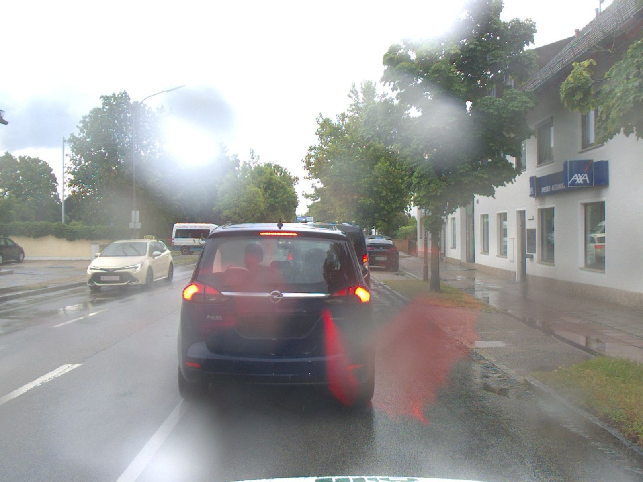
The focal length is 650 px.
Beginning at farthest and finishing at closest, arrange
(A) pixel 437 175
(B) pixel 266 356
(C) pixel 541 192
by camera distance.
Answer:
(C) pixel 541 192, (A) pixel 437 175, (B) pixel 266 356

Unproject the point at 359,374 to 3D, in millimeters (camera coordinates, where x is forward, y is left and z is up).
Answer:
(5379, -311, -1053)

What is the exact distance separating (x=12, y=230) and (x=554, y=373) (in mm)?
37637

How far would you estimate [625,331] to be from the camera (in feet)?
34.6

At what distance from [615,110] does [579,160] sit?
414 inches

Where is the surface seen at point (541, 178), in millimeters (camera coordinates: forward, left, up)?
(19467, -6638, 1789)

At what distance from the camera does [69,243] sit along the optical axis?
3847cm

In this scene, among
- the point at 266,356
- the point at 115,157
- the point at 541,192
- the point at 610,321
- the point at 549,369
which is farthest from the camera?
the point at 115,157

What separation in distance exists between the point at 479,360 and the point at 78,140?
142 ft

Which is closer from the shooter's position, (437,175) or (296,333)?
(296,333)

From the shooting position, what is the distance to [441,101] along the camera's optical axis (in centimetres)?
1552

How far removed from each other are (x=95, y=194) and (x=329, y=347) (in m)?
42.0

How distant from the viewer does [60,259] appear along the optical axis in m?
38.5

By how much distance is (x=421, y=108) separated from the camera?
15.7 metres

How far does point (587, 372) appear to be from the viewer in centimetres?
696

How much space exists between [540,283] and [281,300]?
16.4m

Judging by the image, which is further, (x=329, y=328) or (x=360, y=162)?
(x=360, y=162)

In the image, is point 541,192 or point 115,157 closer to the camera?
point 541,192

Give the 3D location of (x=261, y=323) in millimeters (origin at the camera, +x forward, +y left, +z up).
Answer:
(5299, 493, -641)

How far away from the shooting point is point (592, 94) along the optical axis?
590 centimetres

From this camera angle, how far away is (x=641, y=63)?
5216mm

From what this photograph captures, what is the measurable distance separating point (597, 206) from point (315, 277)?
13.5 meters

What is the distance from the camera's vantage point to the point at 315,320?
17.6ft
